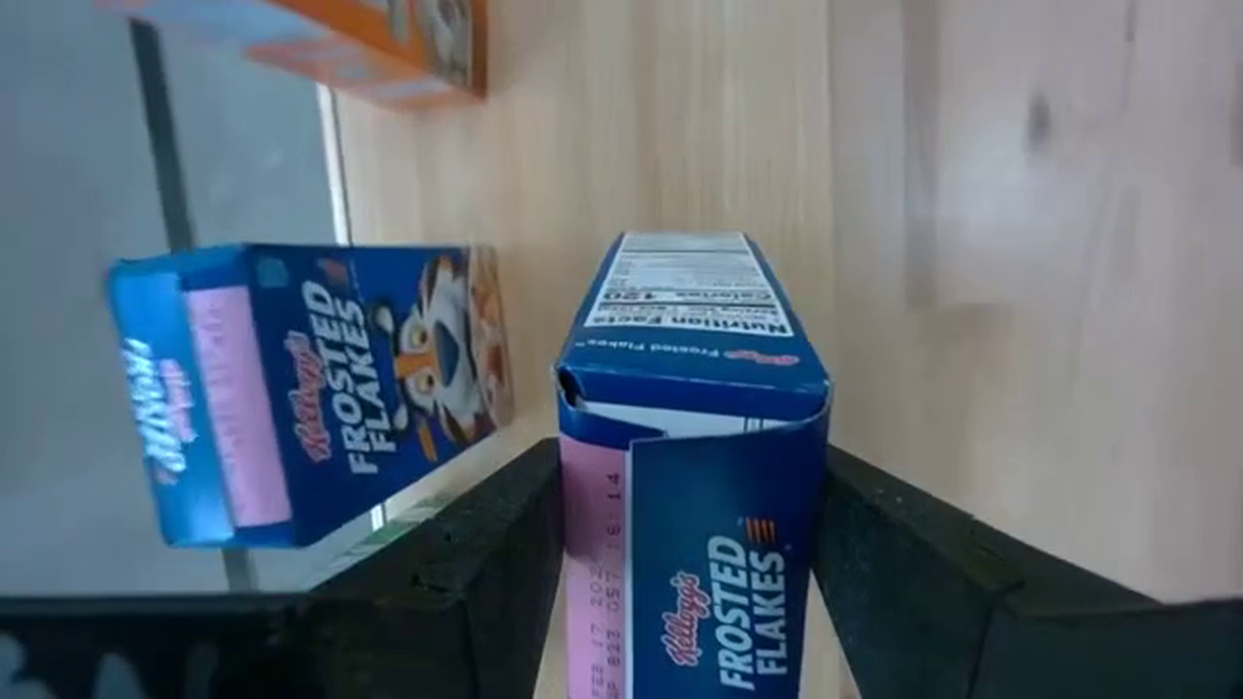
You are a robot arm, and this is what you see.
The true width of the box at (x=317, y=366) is 7.0 cm.
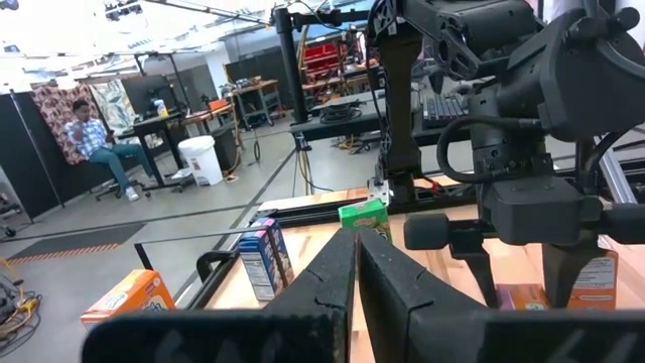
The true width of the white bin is 35.8 cm.
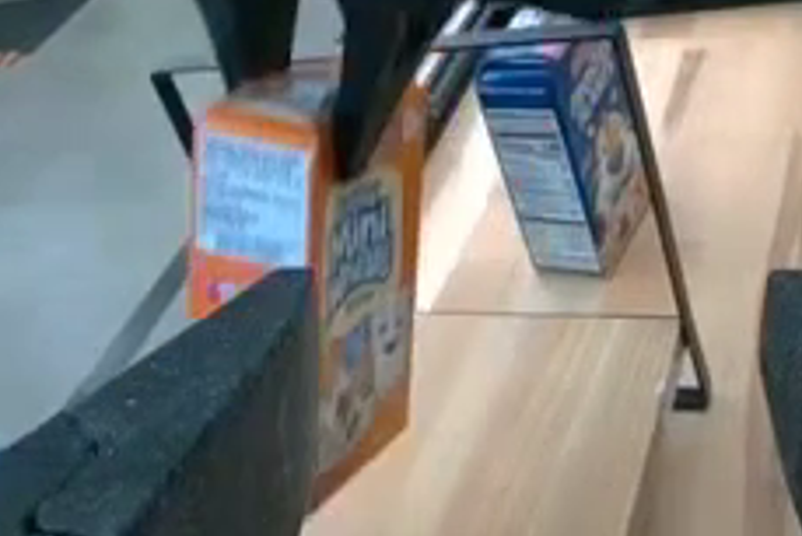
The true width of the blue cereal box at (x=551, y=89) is 6.7 cm.
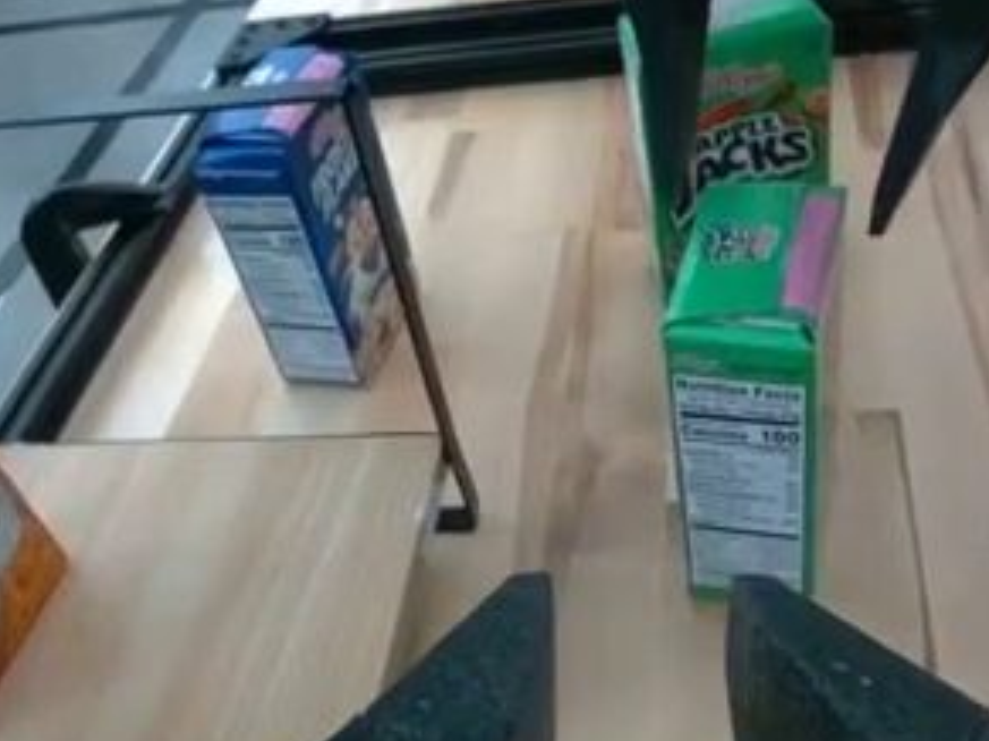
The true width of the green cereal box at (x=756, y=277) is 4.0 cm.
